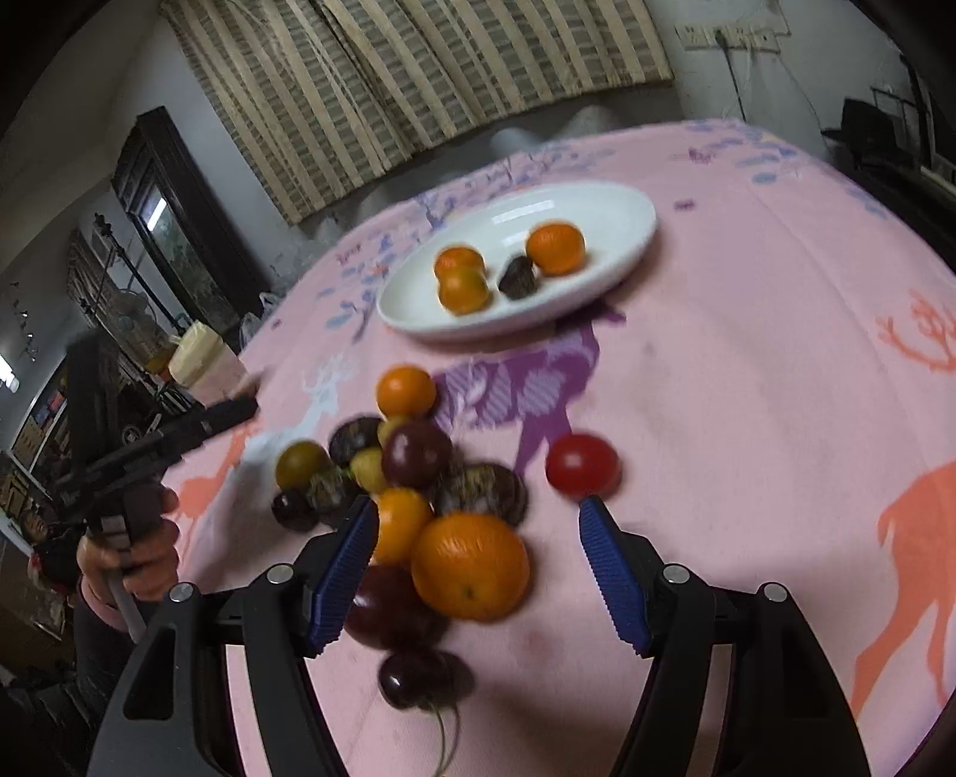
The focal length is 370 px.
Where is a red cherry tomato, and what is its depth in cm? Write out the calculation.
Location: (583, 467)
Endpoints: (545, 470), (621, 461)
Span in pixels = sqrt((621 - 545)^2 + (470 - 461)^2) = 77 px
Actual span: about 3.1 cm
Depth = focal length * actual span / span in pixels = 370 * 3.1 / 77 = 14.9 cm
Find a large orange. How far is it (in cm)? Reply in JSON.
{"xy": [472, 565], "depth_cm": 11.7}
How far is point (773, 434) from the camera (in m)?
0.122
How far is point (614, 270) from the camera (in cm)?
20.0
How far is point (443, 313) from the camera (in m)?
0.303
